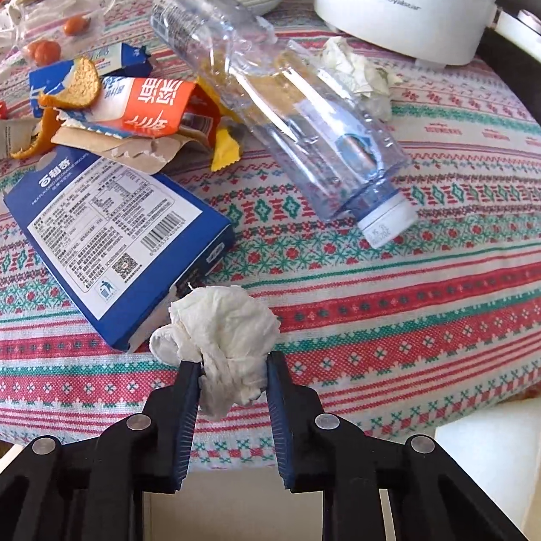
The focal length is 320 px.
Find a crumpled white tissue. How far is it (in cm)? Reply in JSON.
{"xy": [223, 325], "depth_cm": 9.7}
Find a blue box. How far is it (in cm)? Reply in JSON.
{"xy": [114, 236], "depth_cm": 16.6}
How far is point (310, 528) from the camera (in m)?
0.354
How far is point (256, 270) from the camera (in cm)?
17.4
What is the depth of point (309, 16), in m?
0.295
